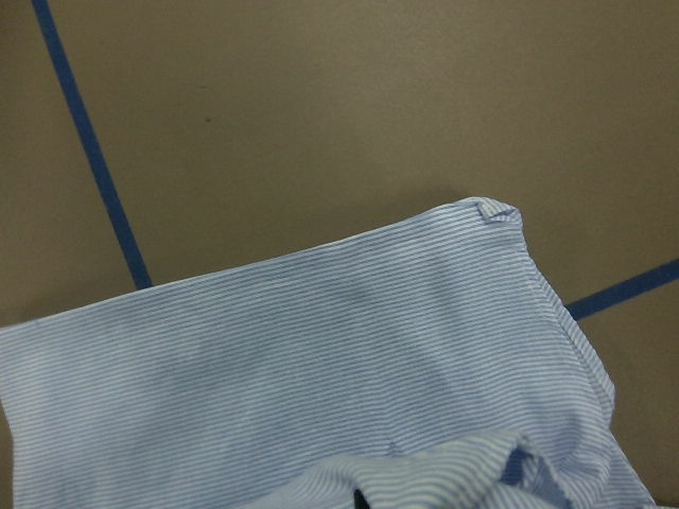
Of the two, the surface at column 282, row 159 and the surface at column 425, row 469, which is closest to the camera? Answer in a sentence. Of the surface at column 282, row 159 and the surface at column 425, row 469, the camera is closer to the surface at column 425, row 469.
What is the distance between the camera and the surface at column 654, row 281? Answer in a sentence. In this image, the depth of the surface at column 654, row 281 is roughly 10.3 inches.
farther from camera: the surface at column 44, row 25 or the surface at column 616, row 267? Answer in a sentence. Of the surface at column 44, row 25 and the surface at column 616, row 267, the more distant from the viewpoint is the surface at column 44, row 25.
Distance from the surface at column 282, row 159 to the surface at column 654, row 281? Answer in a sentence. The surface at column 654, row 281 and the surface at column 282, row 159 are 8.4 inches apart.
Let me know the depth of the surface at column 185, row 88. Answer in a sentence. The surface at column 185, row 88 is at a depth of 11.7 inches.
